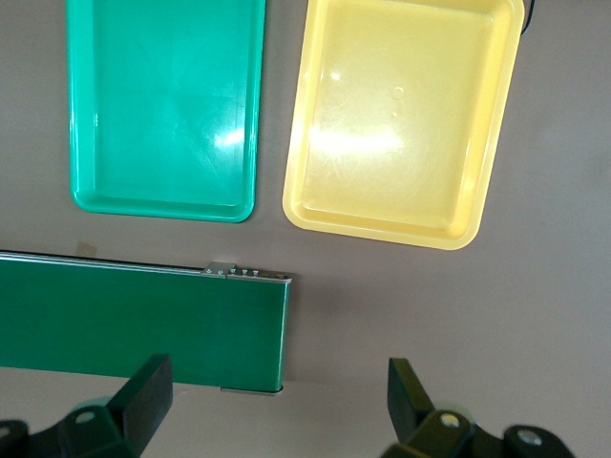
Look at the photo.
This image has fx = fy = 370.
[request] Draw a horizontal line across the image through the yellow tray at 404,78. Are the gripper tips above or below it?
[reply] below
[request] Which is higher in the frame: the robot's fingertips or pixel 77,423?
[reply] the robot's fingertips
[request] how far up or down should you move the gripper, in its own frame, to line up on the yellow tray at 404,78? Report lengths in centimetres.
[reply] 22.3 centimetres up
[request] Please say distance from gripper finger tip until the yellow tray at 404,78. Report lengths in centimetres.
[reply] 44.1 centimetres
